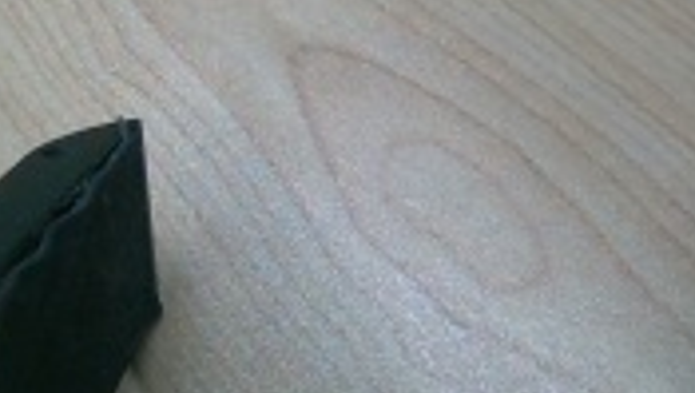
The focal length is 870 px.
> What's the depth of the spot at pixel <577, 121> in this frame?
roughly 11.0 cm
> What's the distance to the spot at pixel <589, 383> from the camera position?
roughly 9.7 cm
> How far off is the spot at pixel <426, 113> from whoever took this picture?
roughly 11.2 cm
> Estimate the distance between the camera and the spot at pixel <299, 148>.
roughly 11.2 cm
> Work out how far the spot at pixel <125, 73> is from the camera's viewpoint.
roughly 11.8 cm
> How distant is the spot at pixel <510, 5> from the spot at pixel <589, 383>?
roughly 5.2 cm
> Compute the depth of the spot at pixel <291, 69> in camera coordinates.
roughly 11.6 cm
